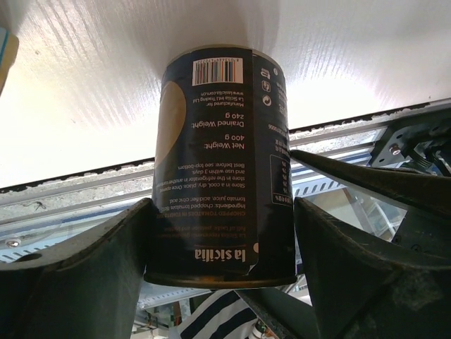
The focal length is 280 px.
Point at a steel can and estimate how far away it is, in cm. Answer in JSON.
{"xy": [223, 231], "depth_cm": 10.7}
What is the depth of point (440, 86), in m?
0.237
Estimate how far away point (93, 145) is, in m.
0.198
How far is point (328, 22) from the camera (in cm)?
16.2
